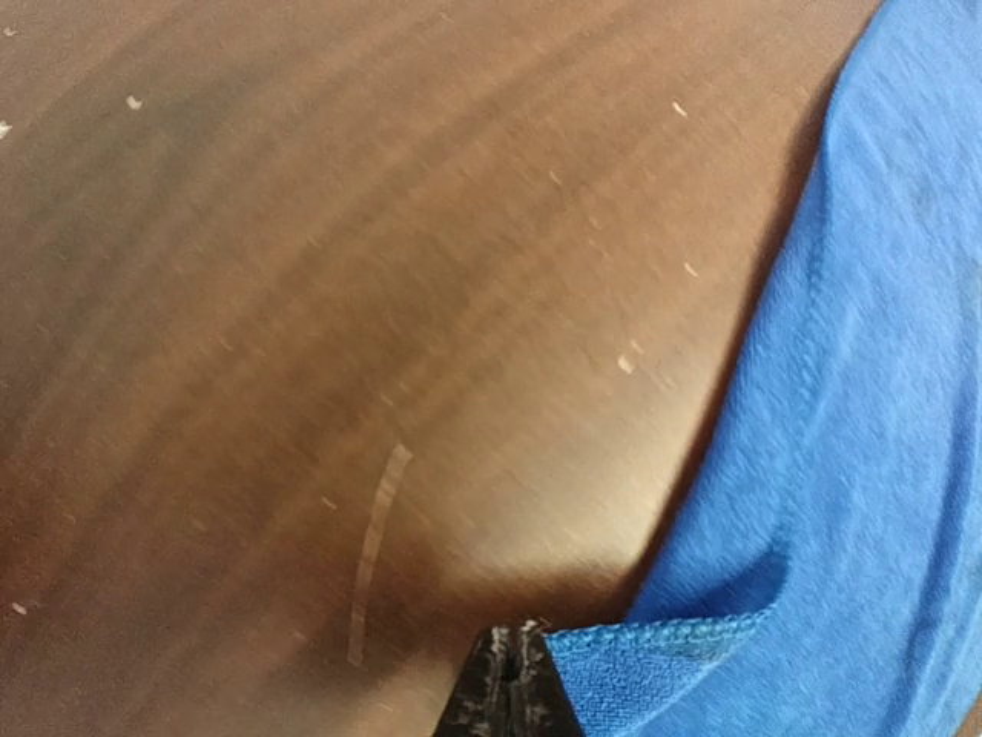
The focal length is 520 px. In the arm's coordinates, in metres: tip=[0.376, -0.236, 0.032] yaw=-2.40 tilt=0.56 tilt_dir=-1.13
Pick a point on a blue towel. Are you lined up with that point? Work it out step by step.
Blue towel: pixel (806, 605)
Where the gripper would land: (490, 614)
Gap right in the picture ~ 0.100 m
Gap up in the picture ~ -0.012 m
Picture right, in the arm's axes = (cos(yaw), sin(yaw)) = (cos(-2.40), sin(-2.40)) = (-0.737, -0.675)
Picture up, in the arm's axes = (-sin(yaw), cos(yaw)) = (0.675, -0.737)
Move = gap right * picture right + gap up * picture up = 0.100 * (-0.737, -0.675) + (-0.012) * (0.675, -0.737) = (-0.082, -0.059) m
New position = tip + move = (0.376, -0.236) + (-0.082, -0.059) = (0.294, -0.295) m
Distance to move = sqrt((-0.082)**2 + (-0.059)**2) = 0.101 m
Lined up (within 0.02 m)? 0.101 >= 0.02, so no
